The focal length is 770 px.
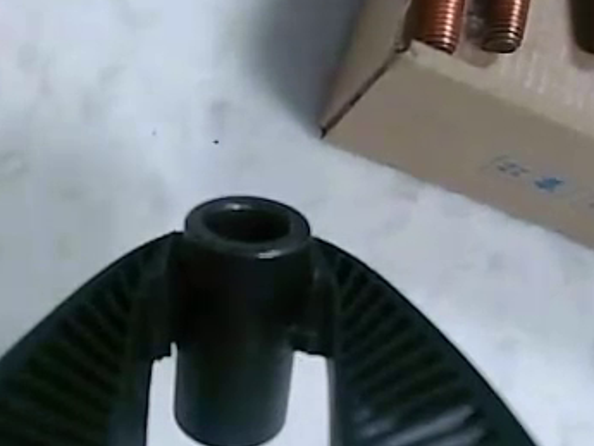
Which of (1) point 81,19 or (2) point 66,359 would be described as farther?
(1) point 81,19

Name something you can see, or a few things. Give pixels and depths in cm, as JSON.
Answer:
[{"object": "upright sleeve", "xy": [238, 350], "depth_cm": 12.4}]

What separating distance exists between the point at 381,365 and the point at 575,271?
106 millimetres

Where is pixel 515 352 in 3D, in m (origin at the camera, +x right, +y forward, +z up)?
(0.051, 0.183, -0.030)

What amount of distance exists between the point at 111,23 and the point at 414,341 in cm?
11.8

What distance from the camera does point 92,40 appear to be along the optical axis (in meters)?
0.18

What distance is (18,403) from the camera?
0.316 feet

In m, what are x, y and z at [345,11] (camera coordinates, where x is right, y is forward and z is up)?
(0.013, 0.199, 0.055)

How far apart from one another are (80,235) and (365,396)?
0.307 ft

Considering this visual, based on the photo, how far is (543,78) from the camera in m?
0.20

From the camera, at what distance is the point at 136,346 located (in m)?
0.11

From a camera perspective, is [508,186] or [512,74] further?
[512,74]

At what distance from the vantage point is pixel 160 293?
12.2cm

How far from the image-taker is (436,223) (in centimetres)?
18.7

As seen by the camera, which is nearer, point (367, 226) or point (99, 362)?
point (99, 362)

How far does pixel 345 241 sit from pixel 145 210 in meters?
0.05

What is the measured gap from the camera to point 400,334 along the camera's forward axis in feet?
0.36

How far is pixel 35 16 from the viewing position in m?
0.18
